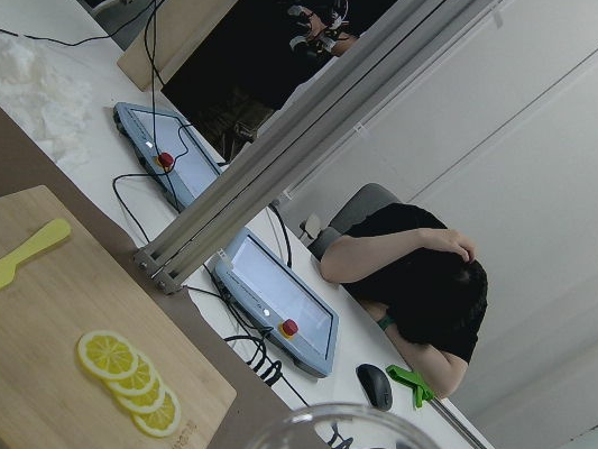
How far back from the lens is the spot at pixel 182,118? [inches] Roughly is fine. about 48 in
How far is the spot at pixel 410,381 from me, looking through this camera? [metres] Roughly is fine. about 1.26 m
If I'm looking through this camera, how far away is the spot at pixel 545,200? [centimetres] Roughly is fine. about 237 cm
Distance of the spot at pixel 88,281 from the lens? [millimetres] about 540 mm
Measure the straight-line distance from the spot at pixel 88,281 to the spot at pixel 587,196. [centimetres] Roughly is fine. about 234 cm
